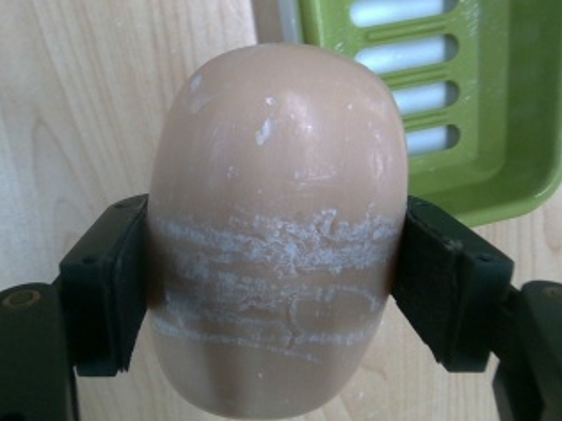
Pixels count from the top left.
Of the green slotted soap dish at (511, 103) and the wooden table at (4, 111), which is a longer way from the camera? the green slotted soap dish
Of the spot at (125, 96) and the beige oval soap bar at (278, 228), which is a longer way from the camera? the spot at (125, 96)
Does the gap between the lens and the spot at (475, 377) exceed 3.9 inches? yes
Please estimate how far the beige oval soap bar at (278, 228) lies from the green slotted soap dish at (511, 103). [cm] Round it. 13 centimeters
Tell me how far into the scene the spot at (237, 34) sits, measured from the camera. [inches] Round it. 6 inches
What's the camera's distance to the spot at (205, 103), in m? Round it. 0.07 meters
